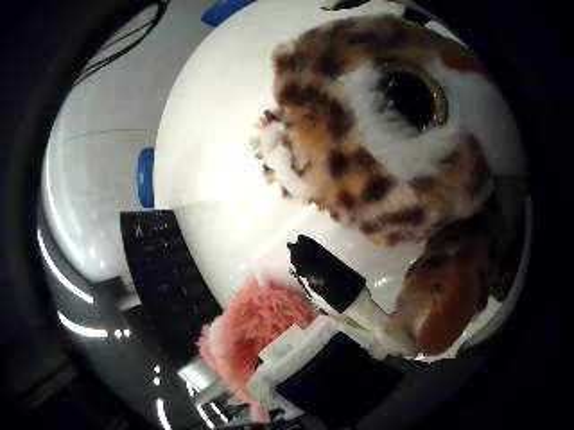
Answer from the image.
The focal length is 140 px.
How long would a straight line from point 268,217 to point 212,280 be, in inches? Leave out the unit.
7.8
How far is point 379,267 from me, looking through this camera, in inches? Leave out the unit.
2.9
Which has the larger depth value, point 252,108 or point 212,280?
point 212,280
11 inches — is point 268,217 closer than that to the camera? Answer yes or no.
yes
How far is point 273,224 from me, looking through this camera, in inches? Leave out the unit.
4.5
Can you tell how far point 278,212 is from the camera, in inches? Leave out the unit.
4.3
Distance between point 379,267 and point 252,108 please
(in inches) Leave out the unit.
6.7
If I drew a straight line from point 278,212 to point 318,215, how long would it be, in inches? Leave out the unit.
1.3
